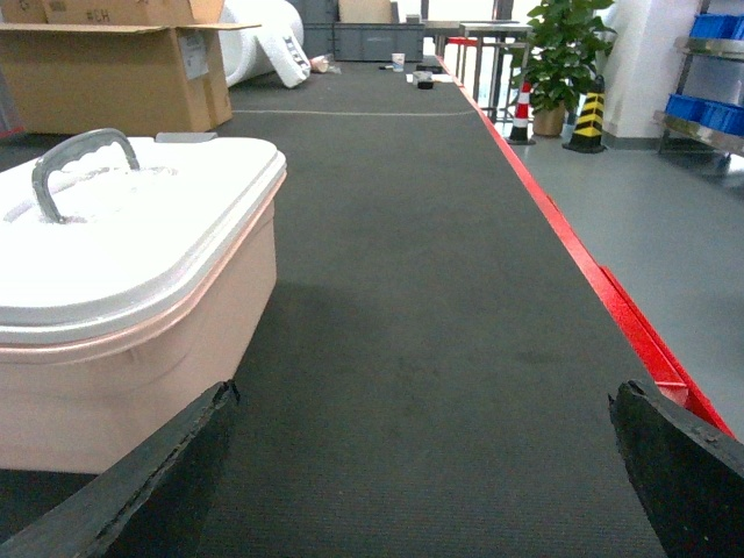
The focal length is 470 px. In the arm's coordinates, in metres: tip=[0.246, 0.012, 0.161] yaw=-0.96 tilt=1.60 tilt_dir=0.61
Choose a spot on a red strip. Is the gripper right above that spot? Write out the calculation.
Red strip: pixel (665, 369)
Going straight down, the gripper lands: below the picture
Gap right in the picture ≈ 0.258 m
Gap up in the picture ≈ 0.273 m
Picture right, in the arm's axes = (cos(yaw), sin(yaw)) = (cos(-0.96), sin(-0.96)) = (0.574, -0.819)
Picture up, in the arm's axes = (-sin(yaw), cos(yaw)) = (0.819, 0.574)
Move = gap right × picture right + gap up × picture up = 0.258 × (0.574, -0.819) + 0.273 × (0.819, 0.574) = (0.372, -0.055) m
Goal = tip + move = (0.246, 0.012) + (0.372, -0.055) = (0.618, -0.043) m
Length of the move = √(0.372² + (-0.055)²) = 0.376 m
Lined up (within 0.02 m)? 0.376 ≥ 0.02, so no
